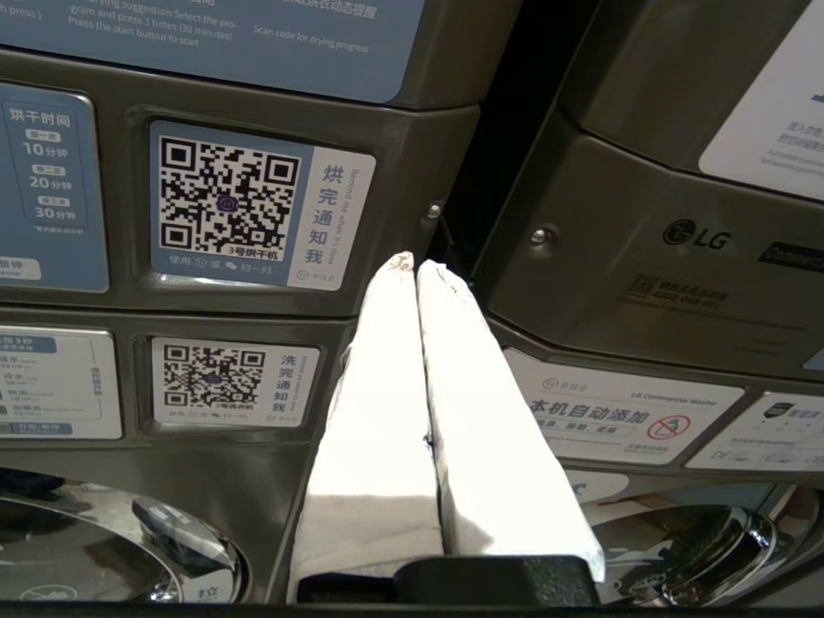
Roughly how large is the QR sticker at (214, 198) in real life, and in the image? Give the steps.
Physical size ≈ 6.1 cm
Opposite edges: (159, 191), (292, 208)
Apparent size = √((292 − 159)² + (208 − 191)²) = 134 px
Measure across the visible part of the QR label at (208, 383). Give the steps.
Physical size ≈ 9.9 cm
Opposite edges: (153, 380), (310, 389)
Apparent size = √((310 − 153)² + (389 − 380)²) = 157 px
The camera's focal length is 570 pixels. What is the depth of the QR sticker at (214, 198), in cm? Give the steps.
Depth = focal length × physical size ÷ apparent size = 570 × 6.1 ÷ 134 = 25.9 cm
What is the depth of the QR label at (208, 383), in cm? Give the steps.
Depth = focal length × physical size ÷ apparent size = 570 × 9.9 ÷ 157 = 35.9 cm
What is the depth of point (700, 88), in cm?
25.2
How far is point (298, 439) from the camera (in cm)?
42.2
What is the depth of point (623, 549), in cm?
67.3
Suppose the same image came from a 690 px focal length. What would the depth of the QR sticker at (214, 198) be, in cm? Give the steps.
Depth = focal length × physical size ÷ apparent size = 690 × 6.1 ÷ 134 = 31.4 cm
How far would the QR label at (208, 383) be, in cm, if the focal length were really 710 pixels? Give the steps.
Depth = focal length × physical size ÷ apparent size = 710 × 9.9 ÷ 157 = 44.8 cm
